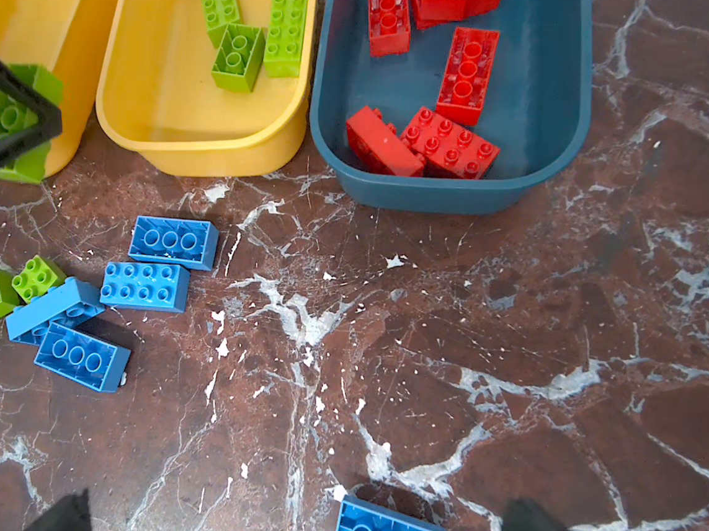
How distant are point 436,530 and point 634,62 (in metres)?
0.341

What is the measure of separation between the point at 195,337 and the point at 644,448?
11.77 inches

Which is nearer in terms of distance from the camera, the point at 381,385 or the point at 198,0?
the point at 381,385

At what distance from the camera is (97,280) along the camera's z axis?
32.6 centimetres

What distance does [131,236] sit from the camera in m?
0.336

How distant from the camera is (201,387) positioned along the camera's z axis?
0.977 ft

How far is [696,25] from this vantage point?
0.357m

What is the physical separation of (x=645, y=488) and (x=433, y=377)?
12.9cm

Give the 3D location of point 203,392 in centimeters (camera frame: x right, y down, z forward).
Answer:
(-11.4, 8.9, 29.7)

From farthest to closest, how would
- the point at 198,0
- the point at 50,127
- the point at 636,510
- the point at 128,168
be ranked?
the point at 198,0, the point at 128,168, the point at 636,510, the point at 50,127

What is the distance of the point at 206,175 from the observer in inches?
12.95

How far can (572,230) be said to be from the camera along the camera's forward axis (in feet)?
1.044

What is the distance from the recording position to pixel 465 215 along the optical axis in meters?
0.325

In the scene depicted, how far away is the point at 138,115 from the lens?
0.342m

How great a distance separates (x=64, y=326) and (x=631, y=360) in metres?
0.404

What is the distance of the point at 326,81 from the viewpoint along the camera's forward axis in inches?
11.58

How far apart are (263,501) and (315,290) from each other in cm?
14.2

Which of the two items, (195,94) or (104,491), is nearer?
(104,491)

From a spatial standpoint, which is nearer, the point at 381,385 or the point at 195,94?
the point at 381,385

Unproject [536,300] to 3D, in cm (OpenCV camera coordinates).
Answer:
(11.9, 2.3, 30.6)

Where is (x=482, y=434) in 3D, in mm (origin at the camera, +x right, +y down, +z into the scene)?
(79, 102, 283)

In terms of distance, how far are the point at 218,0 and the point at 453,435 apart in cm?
38.8

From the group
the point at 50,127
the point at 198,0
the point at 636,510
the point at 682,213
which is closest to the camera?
the point at 50,127
